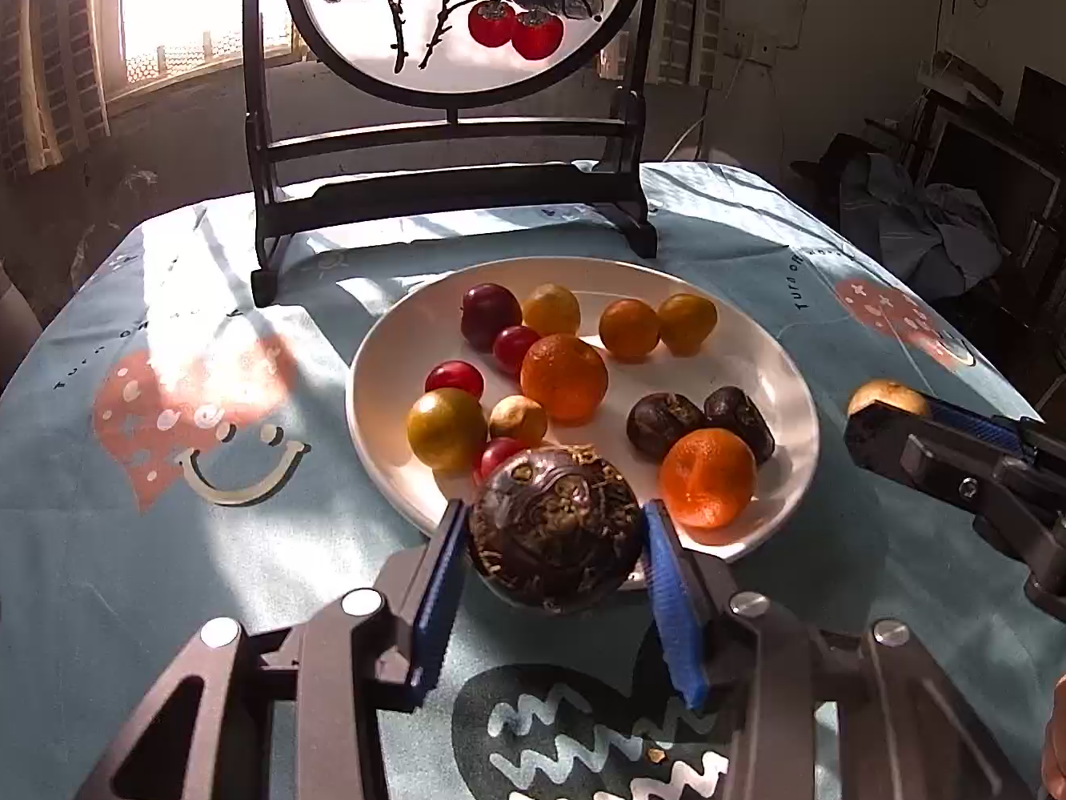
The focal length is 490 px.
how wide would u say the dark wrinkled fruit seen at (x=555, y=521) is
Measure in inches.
1.6 in

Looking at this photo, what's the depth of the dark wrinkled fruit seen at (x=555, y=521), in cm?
10.5 cm

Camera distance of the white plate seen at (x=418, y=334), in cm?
29.3 cm

